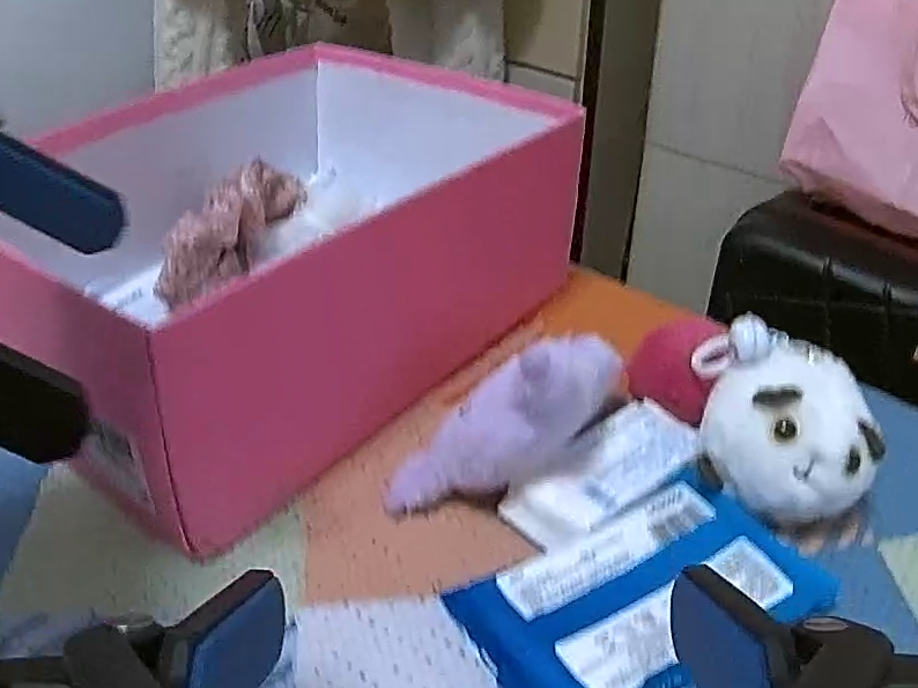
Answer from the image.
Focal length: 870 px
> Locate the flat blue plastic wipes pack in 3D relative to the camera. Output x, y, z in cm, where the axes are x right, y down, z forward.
(5.5, 7.8, 29.1)
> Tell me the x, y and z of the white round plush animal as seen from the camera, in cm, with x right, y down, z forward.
(12.4, 1.5, 31.9)
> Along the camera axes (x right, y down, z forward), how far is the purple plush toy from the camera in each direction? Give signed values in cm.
(1.2, 1.0, 31.5)
